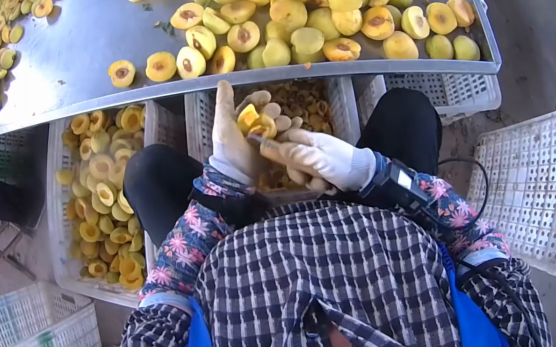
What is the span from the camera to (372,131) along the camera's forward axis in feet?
1.606

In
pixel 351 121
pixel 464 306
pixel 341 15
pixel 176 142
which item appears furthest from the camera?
pixel 176 142

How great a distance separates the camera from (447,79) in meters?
0.785

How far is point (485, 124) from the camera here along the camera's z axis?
78.9cm

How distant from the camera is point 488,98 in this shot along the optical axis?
573 millimetres

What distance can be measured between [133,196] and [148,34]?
0.314 meters

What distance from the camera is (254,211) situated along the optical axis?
1.347ft

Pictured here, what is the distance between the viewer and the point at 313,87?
808 millimetres

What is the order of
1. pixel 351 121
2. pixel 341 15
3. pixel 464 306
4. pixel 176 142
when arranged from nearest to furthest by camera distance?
1. pixel 464 306
2. pixel 341 15
3. pixel 351 121
4. pixel 176 142

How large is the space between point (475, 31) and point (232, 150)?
20.69 inches

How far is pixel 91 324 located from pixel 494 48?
1.464m

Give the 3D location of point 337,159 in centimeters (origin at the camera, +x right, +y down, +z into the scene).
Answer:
(7.2, -1.6, 34.6)

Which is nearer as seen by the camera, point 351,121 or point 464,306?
point 464,306

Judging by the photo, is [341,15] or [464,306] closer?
[464,306]

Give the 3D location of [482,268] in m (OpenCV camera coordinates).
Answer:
(0.232, 0.110, 0.252)

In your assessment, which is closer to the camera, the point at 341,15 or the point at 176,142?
the point at 341,15

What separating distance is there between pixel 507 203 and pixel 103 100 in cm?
93.6

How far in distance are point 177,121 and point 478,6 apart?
769 millimetres

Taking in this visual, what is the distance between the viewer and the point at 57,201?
2.103 ft

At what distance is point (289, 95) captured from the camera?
0.758 m

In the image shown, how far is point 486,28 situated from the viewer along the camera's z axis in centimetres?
38.6

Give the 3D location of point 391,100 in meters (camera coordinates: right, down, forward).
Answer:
(0.208, -0.130, 0.482)

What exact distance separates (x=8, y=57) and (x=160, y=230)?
2.331 feet
